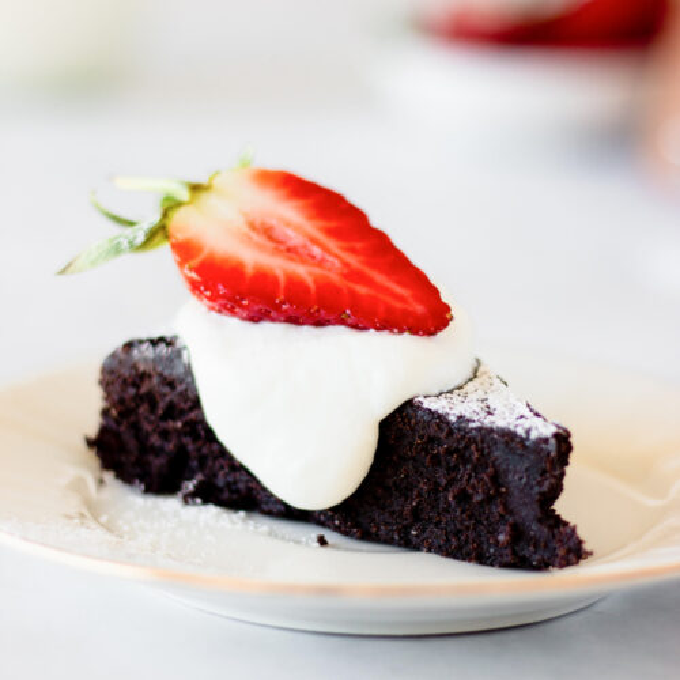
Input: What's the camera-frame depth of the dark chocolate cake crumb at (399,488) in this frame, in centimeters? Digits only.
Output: 32.2
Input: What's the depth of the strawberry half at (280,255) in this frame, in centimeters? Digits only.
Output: 32.5
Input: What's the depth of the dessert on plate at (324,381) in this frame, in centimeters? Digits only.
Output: 31.8
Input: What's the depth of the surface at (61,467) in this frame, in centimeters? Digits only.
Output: 33.7
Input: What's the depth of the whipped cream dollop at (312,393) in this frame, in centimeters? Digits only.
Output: 31.8
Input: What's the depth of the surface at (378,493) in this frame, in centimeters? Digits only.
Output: 32.3
